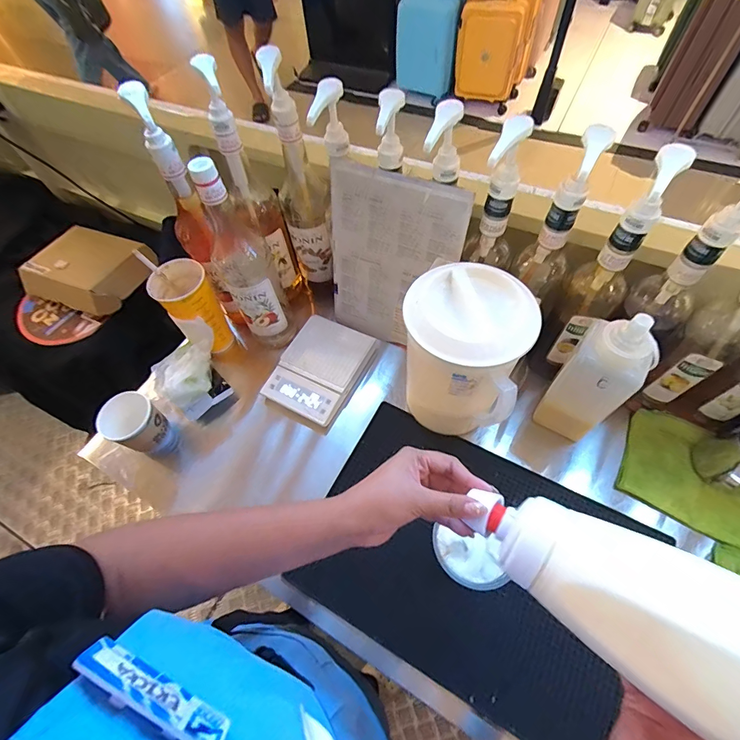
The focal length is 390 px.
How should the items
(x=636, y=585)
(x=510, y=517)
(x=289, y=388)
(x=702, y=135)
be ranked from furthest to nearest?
(x=702, y=135), (x=289, y=388), (x=510, y=517), (x=636, y=585)

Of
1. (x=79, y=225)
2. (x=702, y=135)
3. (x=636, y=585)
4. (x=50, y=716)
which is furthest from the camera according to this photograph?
(x=702, y=135)

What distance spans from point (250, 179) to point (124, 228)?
0.786 meters

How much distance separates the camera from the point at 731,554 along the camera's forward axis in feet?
1.656

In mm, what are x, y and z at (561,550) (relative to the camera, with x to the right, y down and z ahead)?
(136, 128, 276)

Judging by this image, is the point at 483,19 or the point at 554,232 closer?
the point at 554,232

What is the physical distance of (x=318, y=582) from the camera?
0.537 meters

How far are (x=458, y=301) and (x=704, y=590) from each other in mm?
334

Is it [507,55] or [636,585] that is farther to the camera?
[507,55]

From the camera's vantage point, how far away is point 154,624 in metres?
0.228

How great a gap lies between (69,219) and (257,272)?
805 mm

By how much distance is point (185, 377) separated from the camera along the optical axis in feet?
1.999

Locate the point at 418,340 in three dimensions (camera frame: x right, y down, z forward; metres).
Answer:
(0.056, -0.034, 0.448)

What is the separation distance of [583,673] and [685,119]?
2.679 meters

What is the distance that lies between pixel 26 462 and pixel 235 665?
5.635ft

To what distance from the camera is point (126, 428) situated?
56.4 cm

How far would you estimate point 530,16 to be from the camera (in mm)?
2046

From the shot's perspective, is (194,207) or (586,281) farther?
(194,207)

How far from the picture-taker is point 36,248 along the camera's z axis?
966 mm

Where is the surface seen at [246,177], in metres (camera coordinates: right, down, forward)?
(-0.188, -0.293, 0.593)

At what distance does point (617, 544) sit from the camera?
10.90 inches

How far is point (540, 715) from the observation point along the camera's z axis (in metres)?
0.433

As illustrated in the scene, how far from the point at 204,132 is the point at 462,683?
3.189 feet
